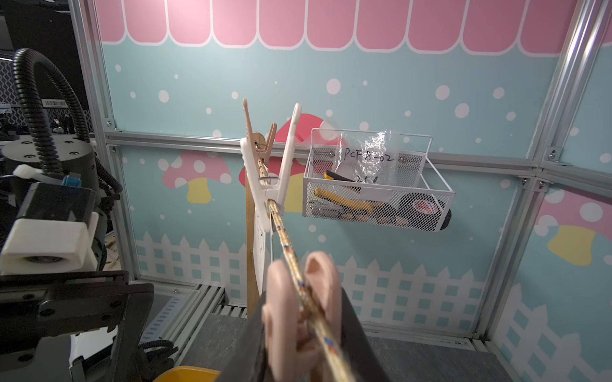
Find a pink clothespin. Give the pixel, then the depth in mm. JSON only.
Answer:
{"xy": [281, 299], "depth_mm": 59}

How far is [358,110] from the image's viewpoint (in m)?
0.494

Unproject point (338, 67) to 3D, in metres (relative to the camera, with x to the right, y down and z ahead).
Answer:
(0.070, -0.252, 0.472)

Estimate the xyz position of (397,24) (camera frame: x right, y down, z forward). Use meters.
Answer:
(0.188, -0.318, 0.444)

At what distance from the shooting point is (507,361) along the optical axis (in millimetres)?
548

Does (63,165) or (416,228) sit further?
(416,228)

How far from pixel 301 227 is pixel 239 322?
0.273 m

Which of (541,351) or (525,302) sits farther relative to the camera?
(525,302)

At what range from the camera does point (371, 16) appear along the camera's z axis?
1.451ft

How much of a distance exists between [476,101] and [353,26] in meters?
0.301

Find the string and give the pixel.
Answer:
(285, 237)

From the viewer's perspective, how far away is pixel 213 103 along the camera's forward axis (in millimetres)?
508

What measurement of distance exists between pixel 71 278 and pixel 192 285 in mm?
542

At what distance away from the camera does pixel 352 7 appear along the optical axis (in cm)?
44.0

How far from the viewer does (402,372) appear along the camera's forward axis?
0.491 meters

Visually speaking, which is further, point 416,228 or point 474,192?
point 474,192

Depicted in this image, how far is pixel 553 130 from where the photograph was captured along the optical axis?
0.451 metres

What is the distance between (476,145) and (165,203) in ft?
2.593

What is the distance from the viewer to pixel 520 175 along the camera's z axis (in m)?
0.484
